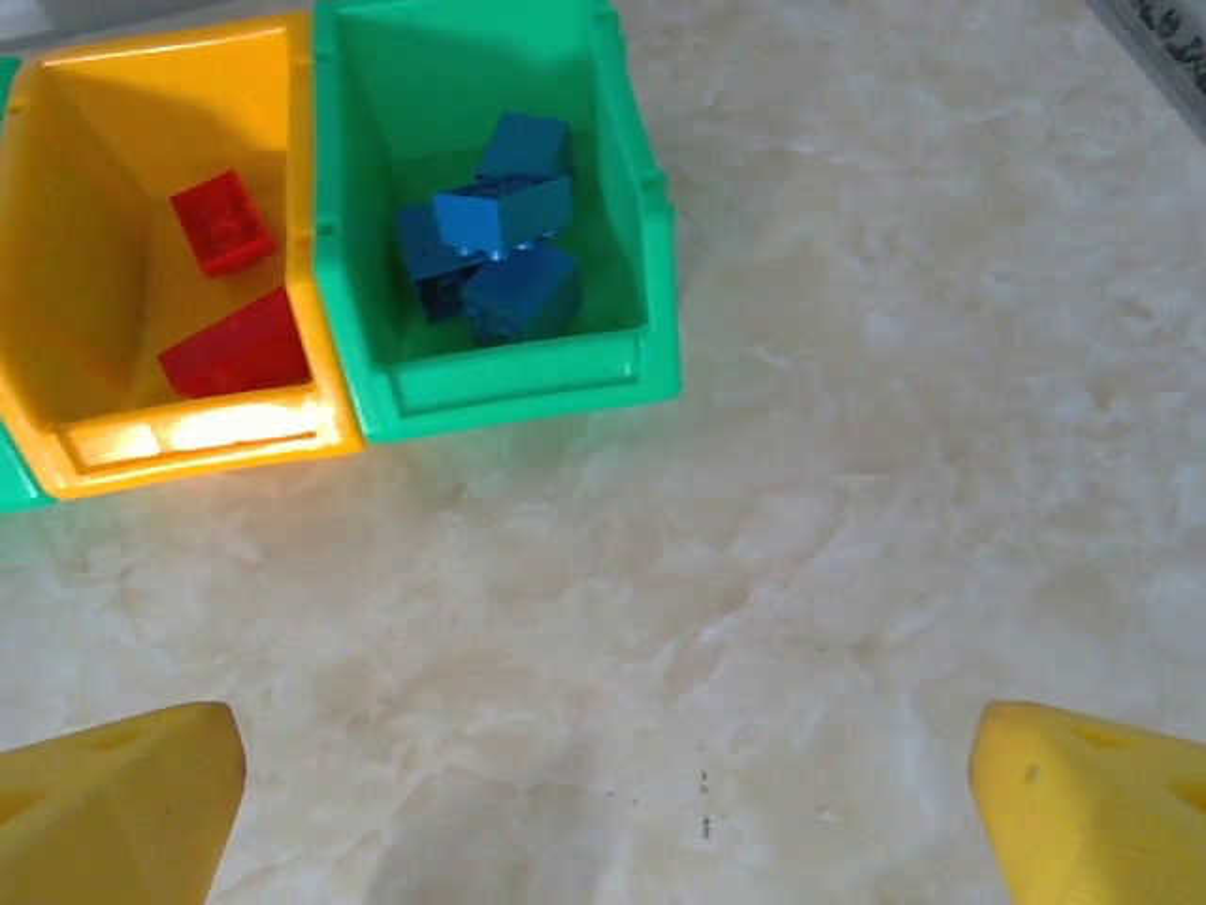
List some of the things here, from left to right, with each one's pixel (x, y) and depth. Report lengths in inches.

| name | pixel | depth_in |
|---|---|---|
| green plastic bin | [19, 491] | 10.8 |
| yellow plastic bin | [98, 274] | 12.2 |
| red toy brick | [223, 225] | 13.0 |
| red toy brick | [259, 345] | 11.6 |
| green plastic bin | [409, 93] | 13.2 |
| blue toy brick | [436, 270] | 11.7 |
| blue toy brick | [496, 217] | 10.6 |
| blue toy brick | [521, 142] | 12.8 |
| blue toy brick | [536, 293] | 11.5 |

